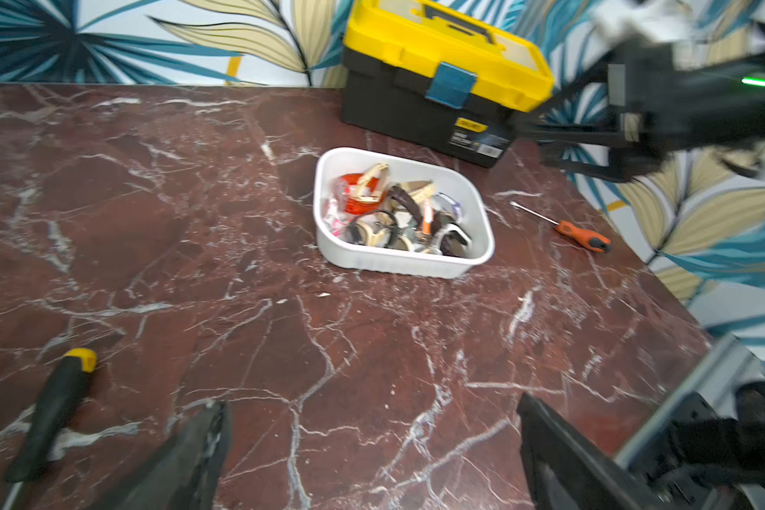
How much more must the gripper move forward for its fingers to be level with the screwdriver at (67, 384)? The along-axis distance from the fingertips to the screwdriver at (67, 384) works out to 10.4 centimeters.
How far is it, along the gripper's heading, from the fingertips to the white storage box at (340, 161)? The fingertips would draw even with the white storage box at (340, 161) after a forward move of 35.7 centimeters.
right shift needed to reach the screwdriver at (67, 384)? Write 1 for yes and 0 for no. 0
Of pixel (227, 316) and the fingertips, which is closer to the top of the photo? Pixel (227, 316) is nearer the top of the photo than the fingertips.
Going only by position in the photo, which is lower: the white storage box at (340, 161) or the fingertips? The fingertips are lower in the photo.
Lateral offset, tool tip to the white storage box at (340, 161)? The lateral offset of the white storage box at (340, 161) from the gripper fingertips is 4.6 centimeters left.
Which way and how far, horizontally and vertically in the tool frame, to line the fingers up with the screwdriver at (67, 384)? In the gripper's frame, pointing the fingers straight at the screwdriver at (67, 384) calls for a shift of 24.8 centimeters left and 11.7 centimeters down.
